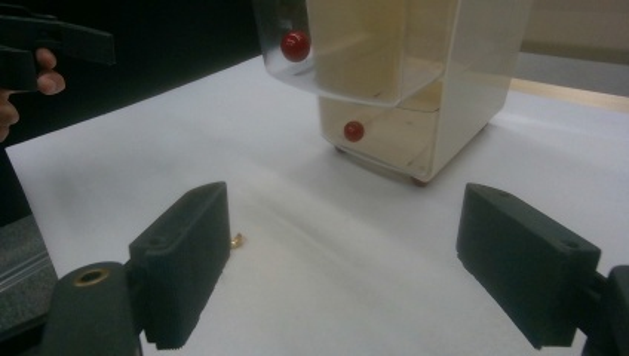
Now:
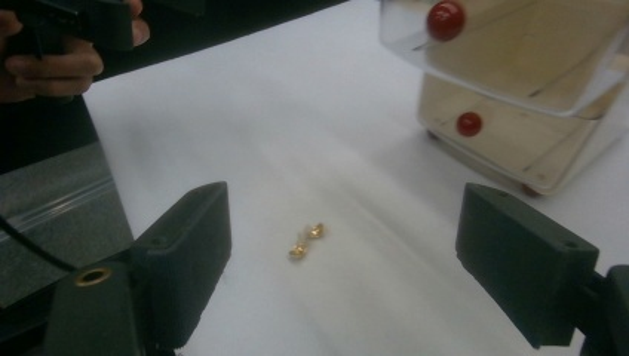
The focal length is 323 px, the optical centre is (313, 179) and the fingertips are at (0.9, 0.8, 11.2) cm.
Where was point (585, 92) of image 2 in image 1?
[398, 85]
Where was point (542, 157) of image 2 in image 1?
[422, 153]
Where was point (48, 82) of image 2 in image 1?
out of view
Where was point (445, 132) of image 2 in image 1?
[343, 143]
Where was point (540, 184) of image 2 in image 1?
[420, 173]
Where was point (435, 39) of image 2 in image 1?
[291, 60]
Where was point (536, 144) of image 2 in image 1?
[416, 143]
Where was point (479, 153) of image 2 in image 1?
[371, 155]
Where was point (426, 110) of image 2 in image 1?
[327, 128]
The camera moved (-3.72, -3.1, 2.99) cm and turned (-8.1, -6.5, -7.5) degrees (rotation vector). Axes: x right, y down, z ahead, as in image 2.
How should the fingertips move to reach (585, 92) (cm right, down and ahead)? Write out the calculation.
Same point in image 1: (398, 85)
Lens distortion: small
With the camera's turn undone = (398, 85) rotated by (8.1, 6.5, 7.5) degrees = (460, 44)
Shift in x = 460 − 585 = -125 px
Pixels from centre = 460 − 313 = 147 px
Depth = (focal length × move right − pixels from centre × move ahead) / shift = (323 × (-3.72) − 147 × 2.99) / (-125) = (-1201.56 − 439.53) / (-125) = -1641.09 / (-125) = 13.1 cm
Right of the camera ≈ 11.2 cm
Down from the camera ≈ -3.5 cm
From the fingertips = (right, down, depth) − fingertips = (11.2, -3.5, 13.1) − (0.9, 0.8, 11.2) = (10.3, -4.3, 1.9) cm
Between the fingers? no
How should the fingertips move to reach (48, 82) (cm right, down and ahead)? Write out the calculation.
Same point in image 1: out of view, so can't triangulate
Depth by eye ≈ 23.6 cm
Right of the camera ≈ -19.6 cm
Down from the camera ≈ -7.2 cm
From the fingertips = (right, down, depth) − fingertips = (-19.6, -7.2, 23.6) − (0.9, 0.8, 11.2) = (-20.5, -8.0, 12.4) cm
Between the fingers? no
